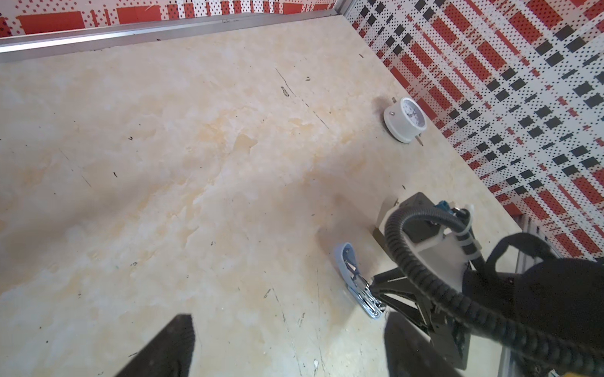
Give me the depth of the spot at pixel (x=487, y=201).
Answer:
about 655mm
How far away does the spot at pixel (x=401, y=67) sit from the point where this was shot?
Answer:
about 745mm
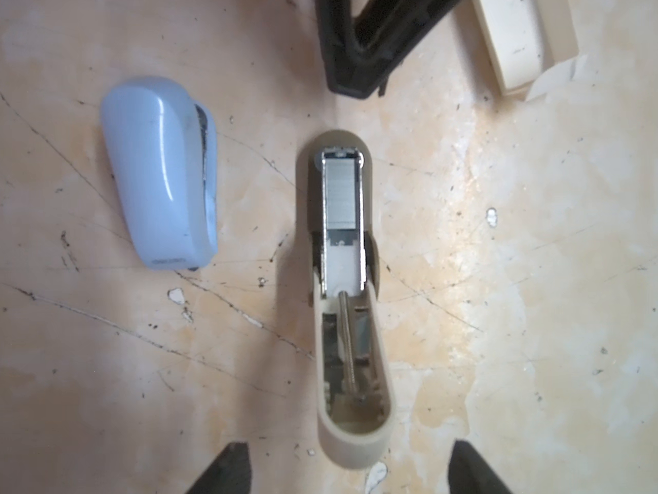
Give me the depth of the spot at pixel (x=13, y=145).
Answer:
about 146mm
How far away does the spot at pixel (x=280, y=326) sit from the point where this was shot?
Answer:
about 154mm
